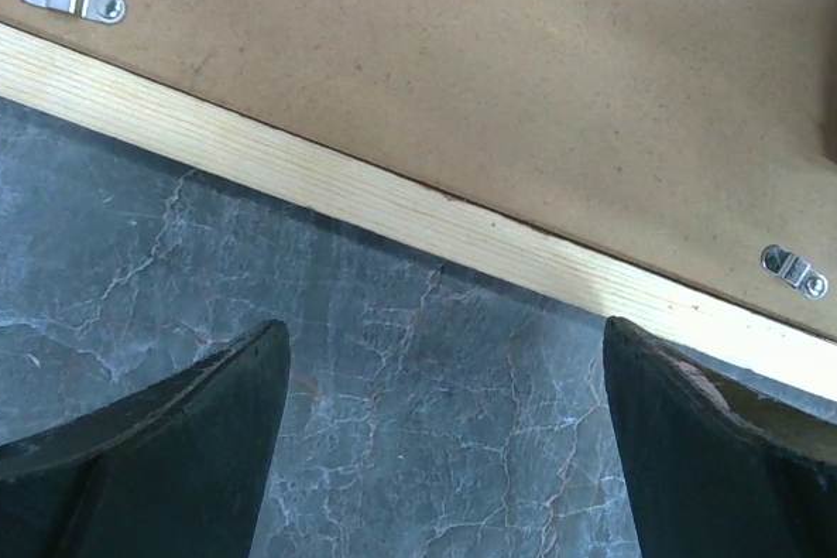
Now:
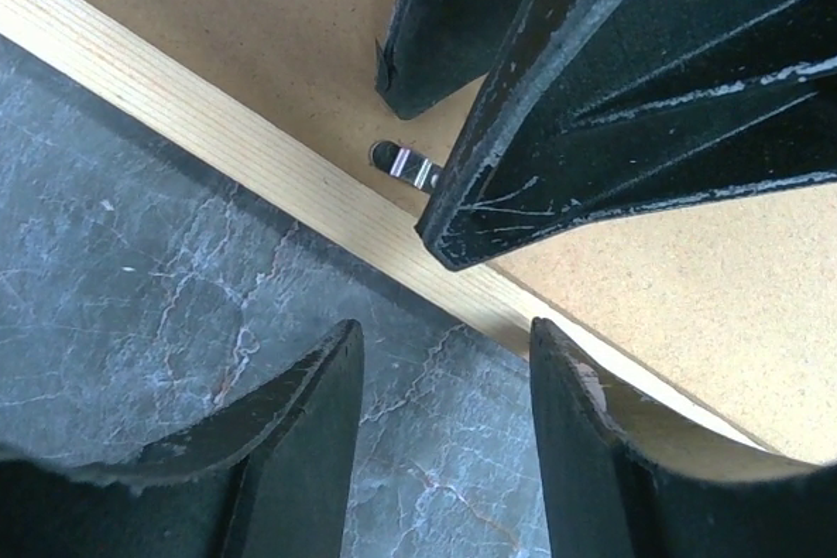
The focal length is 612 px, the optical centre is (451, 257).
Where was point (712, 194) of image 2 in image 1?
moved
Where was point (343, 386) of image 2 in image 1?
on the gripper
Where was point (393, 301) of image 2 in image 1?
[112, 156]
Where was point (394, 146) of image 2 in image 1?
moved
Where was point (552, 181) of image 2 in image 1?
moved
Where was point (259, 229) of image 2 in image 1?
out of view
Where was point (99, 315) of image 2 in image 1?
out of view
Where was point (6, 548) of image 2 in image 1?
on the gripper
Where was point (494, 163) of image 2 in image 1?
moved
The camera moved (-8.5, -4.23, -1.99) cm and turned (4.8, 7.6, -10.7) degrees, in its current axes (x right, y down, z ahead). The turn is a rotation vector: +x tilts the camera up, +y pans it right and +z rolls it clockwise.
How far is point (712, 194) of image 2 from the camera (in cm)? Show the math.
Same point in image 1: it moved, so can't triangulate
Depth by eye ≈ 9.9 cm
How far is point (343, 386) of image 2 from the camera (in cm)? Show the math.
Same point in image 1: it moves with the camera, so can't triangulate
Depth by eye ≈ 11.4 cm
